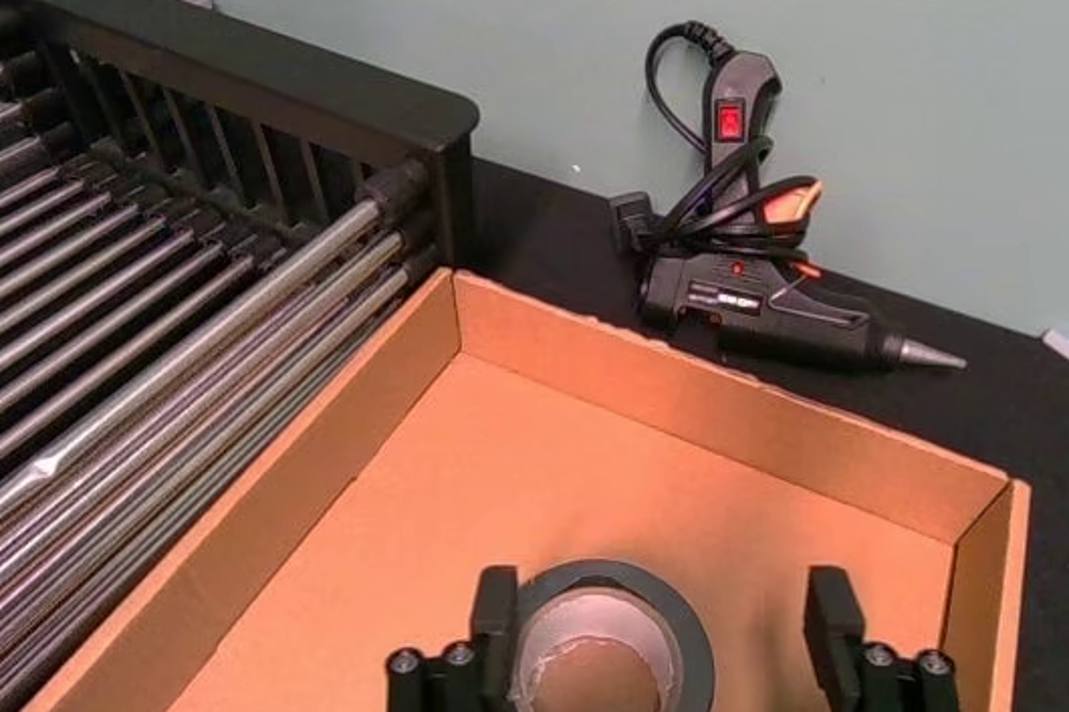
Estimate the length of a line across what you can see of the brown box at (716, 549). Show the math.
True span ≈ 22.3 cm
Edges: (174, 549), (1023, 549)
Apparent span = 1023 - 174 = 849 px
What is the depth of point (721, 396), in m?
0.262
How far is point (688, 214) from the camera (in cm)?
29.3
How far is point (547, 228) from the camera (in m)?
0.363
